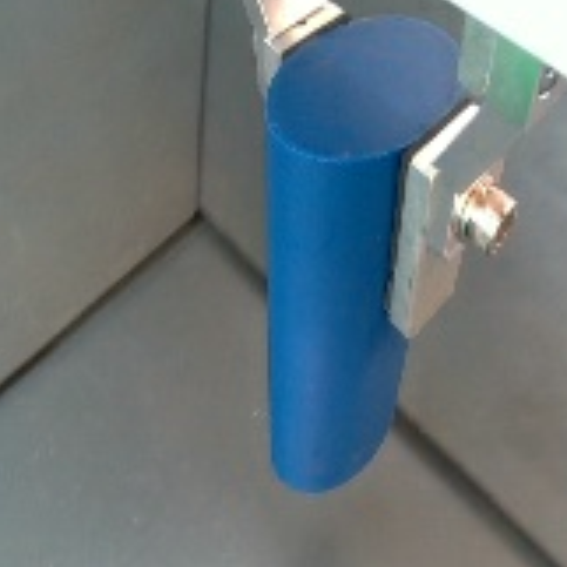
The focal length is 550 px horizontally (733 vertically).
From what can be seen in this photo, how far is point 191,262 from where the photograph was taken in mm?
376

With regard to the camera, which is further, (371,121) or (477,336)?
(477,336)

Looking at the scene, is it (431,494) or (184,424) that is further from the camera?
(184,424)

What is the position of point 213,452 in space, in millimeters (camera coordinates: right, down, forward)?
(-39, 71, 306)

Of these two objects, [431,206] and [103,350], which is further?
[103,350]

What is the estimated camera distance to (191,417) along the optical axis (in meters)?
0.318

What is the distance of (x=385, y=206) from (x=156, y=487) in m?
0.216

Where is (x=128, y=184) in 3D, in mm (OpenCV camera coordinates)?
(-98, -46, 363)

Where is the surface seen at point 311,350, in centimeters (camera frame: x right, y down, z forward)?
(0.8, 1.4, 14.8)

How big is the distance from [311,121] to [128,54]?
0.273 metres

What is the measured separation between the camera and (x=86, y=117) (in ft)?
1.146

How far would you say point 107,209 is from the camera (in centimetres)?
35.6

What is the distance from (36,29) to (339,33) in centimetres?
25.5

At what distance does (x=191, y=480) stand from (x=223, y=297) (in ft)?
0.319

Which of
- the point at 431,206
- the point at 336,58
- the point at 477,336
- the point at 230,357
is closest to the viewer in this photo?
the point at 431,206

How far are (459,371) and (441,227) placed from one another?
0.613ft

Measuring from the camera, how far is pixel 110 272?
1.175 ft

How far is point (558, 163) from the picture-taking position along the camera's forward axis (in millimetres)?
274

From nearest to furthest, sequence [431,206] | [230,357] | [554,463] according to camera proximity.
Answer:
[431,206], [554,463], [230,357]

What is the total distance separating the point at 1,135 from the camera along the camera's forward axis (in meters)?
0.325

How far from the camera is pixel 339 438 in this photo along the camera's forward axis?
0.166m

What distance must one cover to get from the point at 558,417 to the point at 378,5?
199mm

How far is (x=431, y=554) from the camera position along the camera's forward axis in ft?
0.902
